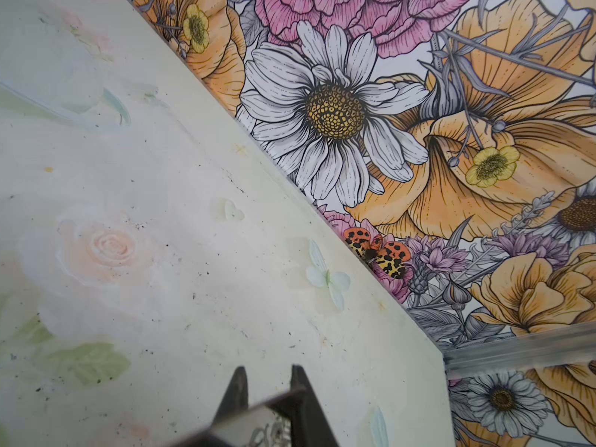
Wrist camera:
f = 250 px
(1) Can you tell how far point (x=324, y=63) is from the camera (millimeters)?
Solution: It's about 435 mm away.
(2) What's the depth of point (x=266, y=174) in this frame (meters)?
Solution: I'd say 0.448 m.
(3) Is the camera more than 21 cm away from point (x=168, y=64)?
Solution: Yep.
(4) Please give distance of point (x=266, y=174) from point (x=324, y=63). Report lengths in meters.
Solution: Roughly 0.194 m in a straight line.
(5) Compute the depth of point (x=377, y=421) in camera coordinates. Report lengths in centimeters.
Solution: It's about 33.6 cm away.
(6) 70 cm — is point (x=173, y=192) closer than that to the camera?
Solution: Yep.
